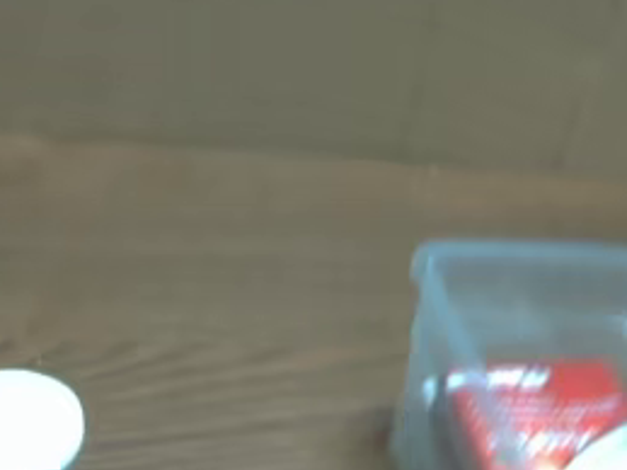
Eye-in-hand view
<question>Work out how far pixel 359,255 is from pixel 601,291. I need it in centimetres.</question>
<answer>19.0 centimeters</answer>
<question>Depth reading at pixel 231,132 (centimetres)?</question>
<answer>62.3 centimeters</answer>
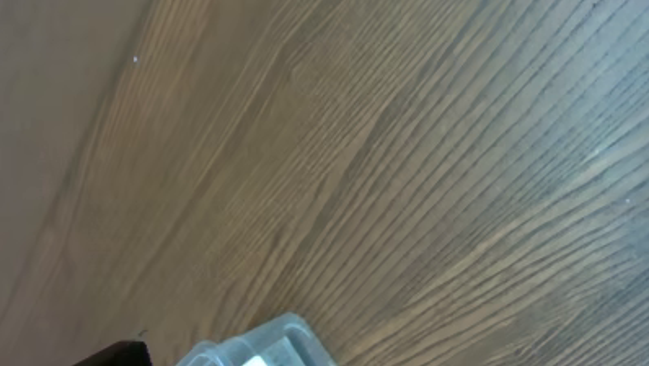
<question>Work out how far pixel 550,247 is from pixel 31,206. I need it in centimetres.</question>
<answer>63.6 centimeters</answer>
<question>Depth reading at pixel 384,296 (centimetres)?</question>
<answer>42.3 centimeters</answer>
